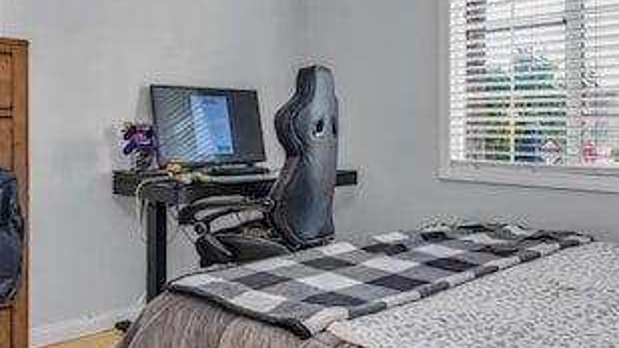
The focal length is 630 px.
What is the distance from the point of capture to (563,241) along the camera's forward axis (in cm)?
234

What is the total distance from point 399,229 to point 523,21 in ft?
4.03

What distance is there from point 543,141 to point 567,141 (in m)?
0.11

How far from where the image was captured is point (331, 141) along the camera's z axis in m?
2.48

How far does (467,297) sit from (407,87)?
1.82m

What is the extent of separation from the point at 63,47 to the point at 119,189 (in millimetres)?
691

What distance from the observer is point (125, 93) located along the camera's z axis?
2.99m

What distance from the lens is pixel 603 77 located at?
259 centimetres

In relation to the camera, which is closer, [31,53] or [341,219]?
[31,53]

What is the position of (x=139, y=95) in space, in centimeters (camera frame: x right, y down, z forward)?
(-83, -39, 305)

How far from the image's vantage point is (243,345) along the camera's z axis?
4.68 feet

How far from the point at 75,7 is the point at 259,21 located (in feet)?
3.72

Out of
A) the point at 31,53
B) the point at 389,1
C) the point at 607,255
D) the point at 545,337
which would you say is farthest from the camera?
the point at 389,1

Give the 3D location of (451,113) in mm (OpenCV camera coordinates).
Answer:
(708, -310, 3112)

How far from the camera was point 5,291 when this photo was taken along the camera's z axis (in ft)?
6.73

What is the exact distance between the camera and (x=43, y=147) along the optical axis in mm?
2742

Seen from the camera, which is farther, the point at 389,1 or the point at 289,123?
the point at 389,1

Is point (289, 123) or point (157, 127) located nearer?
point (289, 123)

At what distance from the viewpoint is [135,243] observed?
3119 mm

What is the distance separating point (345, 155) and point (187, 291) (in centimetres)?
206

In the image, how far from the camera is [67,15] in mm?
2756

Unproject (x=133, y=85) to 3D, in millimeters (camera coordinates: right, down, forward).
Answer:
(-857, -438, 3021)

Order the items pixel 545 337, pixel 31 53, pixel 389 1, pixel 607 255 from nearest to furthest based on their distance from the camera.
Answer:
1. pixel 545 337
2. pixel 607 255
3. pixel 31 53
4. pixel 389 1
